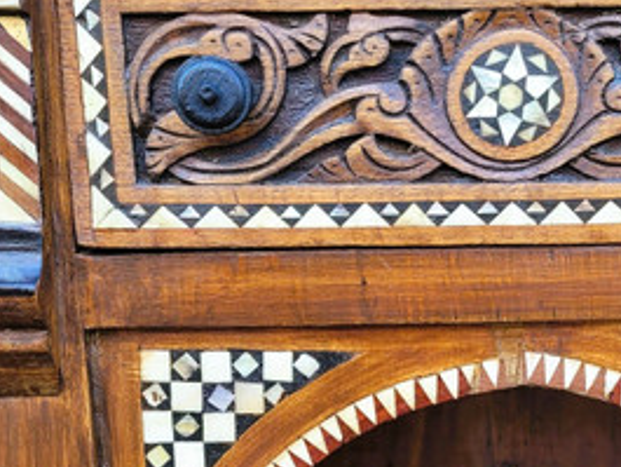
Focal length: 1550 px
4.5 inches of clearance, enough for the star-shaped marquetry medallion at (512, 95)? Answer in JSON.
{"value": true}

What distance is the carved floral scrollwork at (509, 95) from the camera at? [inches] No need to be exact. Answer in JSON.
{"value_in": 24}

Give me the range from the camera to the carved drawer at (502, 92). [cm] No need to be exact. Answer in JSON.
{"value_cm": 60}

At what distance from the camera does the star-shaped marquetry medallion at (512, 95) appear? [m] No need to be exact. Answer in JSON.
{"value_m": 0.60}

